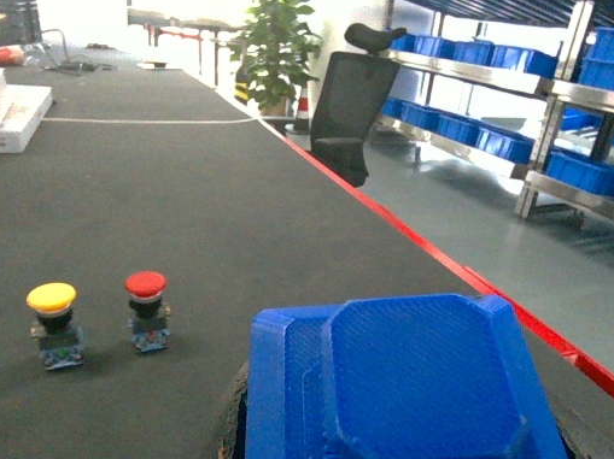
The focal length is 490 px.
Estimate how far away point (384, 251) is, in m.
0.791
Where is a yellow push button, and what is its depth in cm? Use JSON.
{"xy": [52, 298], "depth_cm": 43.1}
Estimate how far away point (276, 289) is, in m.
0.644
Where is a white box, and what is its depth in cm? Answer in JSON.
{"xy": [33, 100], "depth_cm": 124.0}
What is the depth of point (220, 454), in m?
0.069
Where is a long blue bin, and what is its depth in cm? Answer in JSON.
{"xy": [403, 430], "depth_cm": 6.3}
